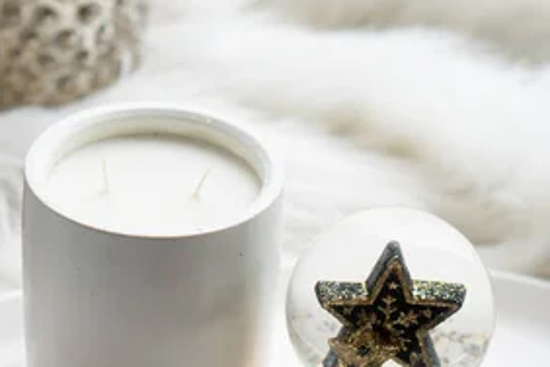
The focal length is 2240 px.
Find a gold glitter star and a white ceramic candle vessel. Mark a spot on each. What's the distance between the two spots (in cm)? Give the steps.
Gold glitter star: at (387, 321), depth ≈ 68.7 cm
White ceramic candle vessel: at (149, 270), depth ≈ 69.3 cm
Difference in the image plane ≈ 7.5 cm
Depth difference = 69.3 − 68.7 = 0.6 cm
Distance = √(difference in the image plane² + depth difference²) = √(7.5² + 0.6²) = 7.5 cm
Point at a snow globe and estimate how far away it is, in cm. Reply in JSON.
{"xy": [389, 362], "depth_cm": 69.8}
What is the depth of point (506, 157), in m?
0.865
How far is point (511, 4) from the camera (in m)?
0.933
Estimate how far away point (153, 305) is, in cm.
69.9
